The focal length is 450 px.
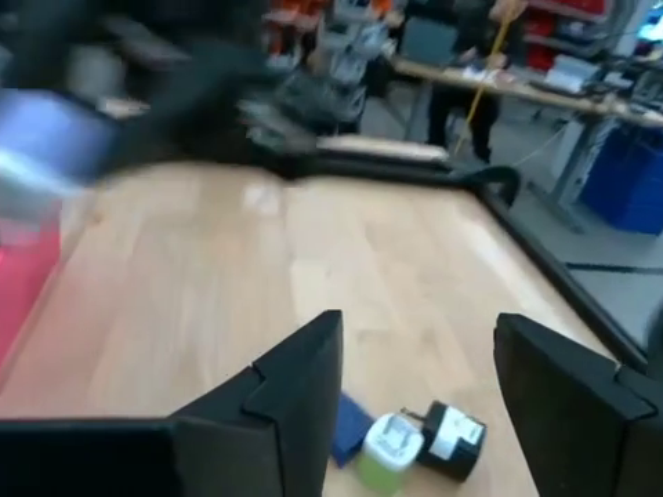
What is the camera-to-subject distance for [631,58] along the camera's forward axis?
4234 mm

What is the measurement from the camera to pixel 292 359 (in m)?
0.077

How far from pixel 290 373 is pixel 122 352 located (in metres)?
0.290

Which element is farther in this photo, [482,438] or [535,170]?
[535,170]

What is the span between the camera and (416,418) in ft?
0.950

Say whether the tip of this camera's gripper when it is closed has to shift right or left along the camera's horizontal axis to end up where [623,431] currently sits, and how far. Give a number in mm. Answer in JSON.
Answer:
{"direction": "right", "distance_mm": 17}

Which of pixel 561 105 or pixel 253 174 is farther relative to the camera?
pixel 561 105

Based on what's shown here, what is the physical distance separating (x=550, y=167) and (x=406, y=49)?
1.965 m

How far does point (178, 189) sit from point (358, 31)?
174.3 cm

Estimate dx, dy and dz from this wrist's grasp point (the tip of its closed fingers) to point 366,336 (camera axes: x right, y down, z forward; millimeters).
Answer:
(9, 54, 266)

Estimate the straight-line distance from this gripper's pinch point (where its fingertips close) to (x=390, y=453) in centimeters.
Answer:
17.2

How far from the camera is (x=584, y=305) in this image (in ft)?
1.468

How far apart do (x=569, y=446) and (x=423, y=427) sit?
0.727 ft

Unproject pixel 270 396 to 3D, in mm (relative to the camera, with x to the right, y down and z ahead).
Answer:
(-9, 21, 65)

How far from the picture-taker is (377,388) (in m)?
0.328

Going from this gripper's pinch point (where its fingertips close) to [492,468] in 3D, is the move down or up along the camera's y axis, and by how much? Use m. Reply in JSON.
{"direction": "down", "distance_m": 0.127}

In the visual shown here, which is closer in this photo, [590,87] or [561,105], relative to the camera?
[561,105]

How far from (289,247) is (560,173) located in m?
3.051

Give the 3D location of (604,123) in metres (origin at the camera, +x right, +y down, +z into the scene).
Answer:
(1.638, -0.752, 2.526)

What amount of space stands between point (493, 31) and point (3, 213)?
2.472 meters

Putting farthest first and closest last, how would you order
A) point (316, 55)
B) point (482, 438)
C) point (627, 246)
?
point (627, 246)
point (316, 55)
point (482, 438)

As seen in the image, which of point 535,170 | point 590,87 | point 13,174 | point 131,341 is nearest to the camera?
point 13,174

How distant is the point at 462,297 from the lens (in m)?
0.441

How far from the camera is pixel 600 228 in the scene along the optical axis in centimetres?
271.1

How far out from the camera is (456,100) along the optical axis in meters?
2.341

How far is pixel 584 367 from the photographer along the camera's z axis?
6.9 cm

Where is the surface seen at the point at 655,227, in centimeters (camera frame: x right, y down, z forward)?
(216.9, -14.5, 277.9)
